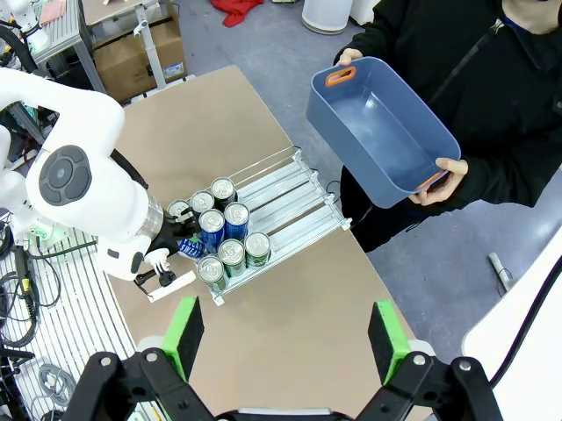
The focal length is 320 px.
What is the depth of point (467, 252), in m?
1.800
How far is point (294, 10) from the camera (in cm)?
243.9
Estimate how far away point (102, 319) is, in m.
0.776
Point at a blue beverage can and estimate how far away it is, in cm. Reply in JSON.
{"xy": [212, 219], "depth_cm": 62.0}
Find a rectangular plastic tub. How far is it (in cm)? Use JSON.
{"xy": [387, 136], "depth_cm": 62.5}
